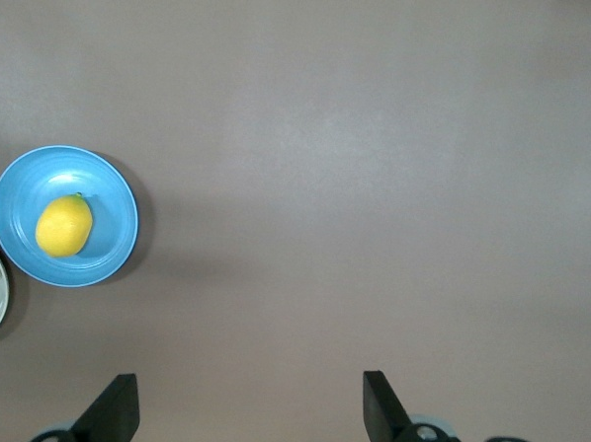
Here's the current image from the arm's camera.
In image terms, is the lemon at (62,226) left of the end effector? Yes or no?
yes
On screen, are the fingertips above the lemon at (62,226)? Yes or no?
no
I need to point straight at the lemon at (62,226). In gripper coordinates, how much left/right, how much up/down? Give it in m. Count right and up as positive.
(-0.264, 0.037)
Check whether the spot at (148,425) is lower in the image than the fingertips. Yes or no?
yes
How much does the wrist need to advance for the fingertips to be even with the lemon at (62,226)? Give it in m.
0.337
